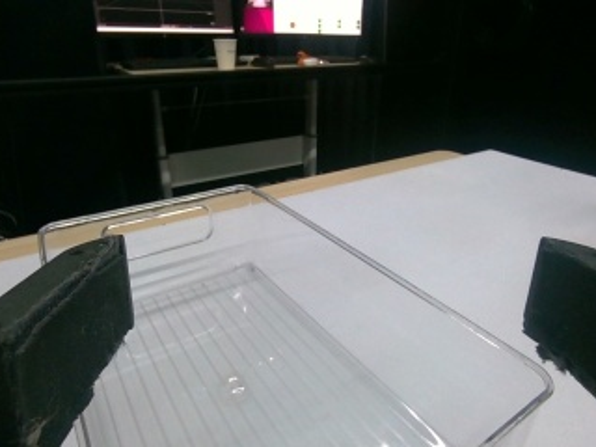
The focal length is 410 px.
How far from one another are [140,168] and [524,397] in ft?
5.956

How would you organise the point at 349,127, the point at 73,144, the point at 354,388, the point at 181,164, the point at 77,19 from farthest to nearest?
the point at 349,127 > the point at 181,164 > the point at 73,144 > the point at 77,19 > the point at 354,388

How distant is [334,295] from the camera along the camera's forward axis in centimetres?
30.6

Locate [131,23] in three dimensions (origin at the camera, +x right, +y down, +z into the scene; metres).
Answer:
(-0.639, -0.767, 1.531)

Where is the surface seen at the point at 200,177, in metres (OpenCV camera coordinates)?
(-0.468, -0.218, 1.929)

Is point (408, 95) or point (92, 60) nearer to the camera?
point (92, 60)

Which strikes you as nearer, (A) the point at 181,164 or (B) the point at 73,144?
(B) the point at 73,144

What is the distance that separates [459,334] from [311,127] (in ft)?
6.379

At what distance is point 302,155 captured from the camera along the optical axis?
2197mm

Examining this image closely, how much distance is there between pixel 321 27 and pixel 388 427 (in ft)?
6.117

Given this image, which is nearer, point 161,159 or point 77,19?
point 77,19

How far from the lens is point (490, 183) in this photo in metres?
0.583

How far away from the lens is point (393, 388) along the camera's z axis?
252 millimetres

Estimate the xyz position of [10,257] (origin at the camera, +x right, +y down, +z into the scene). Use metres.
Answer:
(-0.307, 0.037, 0.424)

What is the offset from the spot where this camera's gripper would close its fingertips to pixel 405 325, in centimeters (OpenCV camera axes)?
(5.4, 5.2, 12.3)

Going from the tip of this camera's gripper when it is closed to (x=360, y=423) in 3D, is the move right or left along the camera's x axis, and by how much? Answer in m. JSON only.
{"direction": "right", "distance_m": 0.027}

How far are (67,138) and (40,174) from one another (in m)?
0.161

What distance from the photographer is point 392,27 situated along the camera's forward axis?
1.567 meters

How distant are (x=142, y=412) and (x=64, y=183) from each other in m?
1.369

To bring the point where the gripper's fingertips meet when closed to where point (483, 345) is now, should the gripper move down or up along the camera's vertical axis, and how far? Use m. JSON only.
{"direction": "down", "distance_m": 0.048}

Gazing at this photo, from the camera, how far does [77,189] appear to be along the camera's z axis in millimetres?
1392

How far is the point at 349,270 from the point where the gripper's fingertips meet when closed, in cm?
17.6

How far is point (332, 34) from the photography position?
6.054ft

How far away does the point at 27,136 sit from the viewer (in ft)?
4.249

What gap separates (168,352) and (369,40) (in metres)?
1.758

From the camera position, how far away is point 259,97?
2006 millimetres

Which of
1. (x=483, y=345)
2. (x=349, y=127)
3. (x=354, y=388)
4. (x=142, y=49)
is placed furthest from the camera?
(x=349, y=127)
